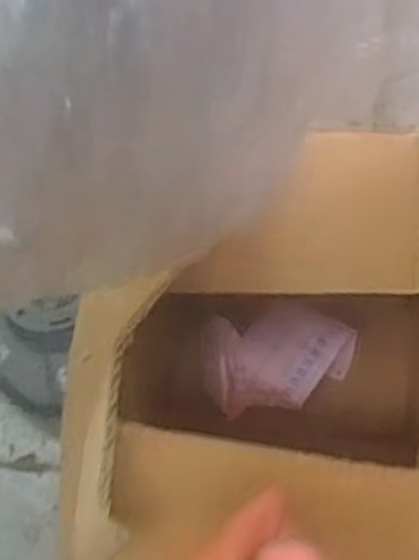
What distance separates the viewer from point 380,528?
30.8 cm

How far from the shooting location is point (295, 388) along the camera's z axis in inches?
21.24

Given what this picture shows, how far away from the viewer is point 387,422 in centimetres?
55.3

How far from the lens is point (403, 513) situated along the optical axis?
0.301 metres

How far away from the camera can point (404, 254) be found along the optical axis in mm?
433

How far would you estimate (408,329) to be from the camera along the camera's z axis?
563 mm
